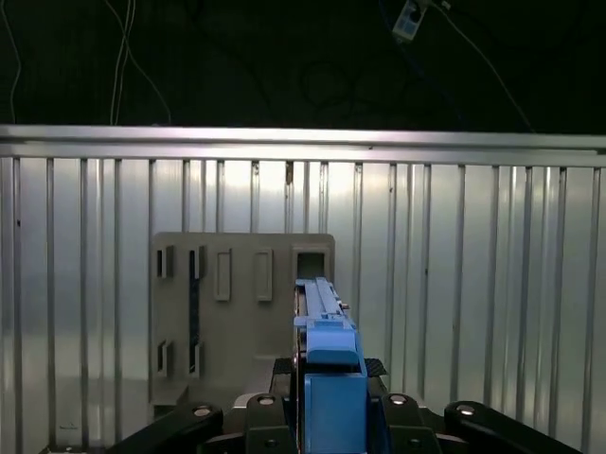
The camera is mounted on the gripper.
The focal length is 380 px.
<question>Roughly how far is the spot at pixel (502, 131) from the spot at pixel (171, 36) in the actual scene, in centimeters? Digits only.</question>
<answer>116.1</answer>
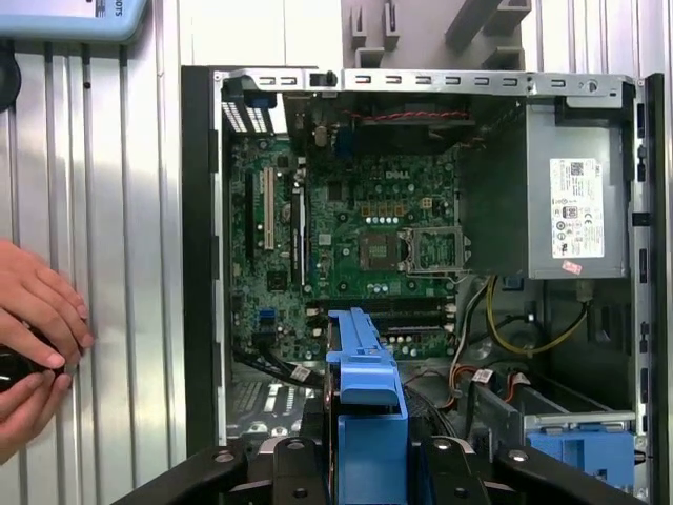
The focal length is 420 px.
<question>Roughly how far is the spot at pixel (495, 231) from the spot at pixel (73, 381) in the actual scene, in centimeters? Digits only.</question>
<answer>46.9</answer>
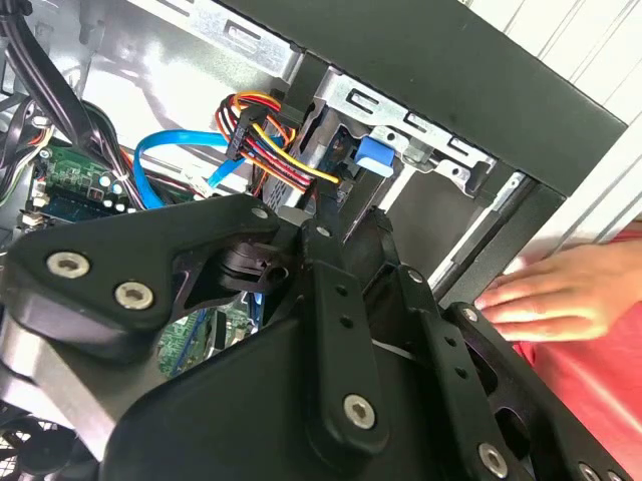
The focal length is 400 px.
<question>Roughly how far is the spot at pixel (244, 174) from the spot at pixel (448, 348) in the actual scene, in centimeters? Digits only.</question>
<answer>27.0</answer>
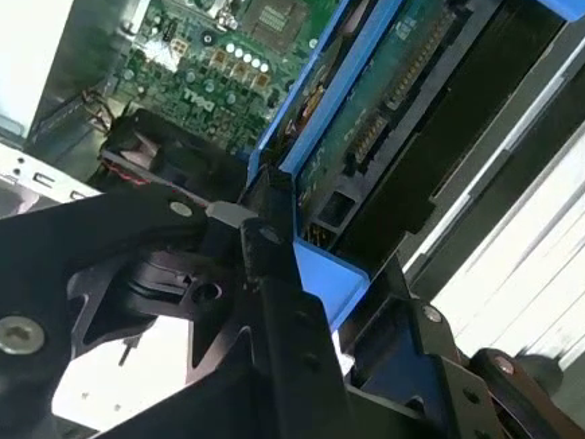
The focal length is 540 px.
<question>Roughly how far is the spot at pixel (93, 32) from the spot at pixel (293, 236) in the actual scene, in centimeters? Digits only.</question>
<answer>27.7</answer>
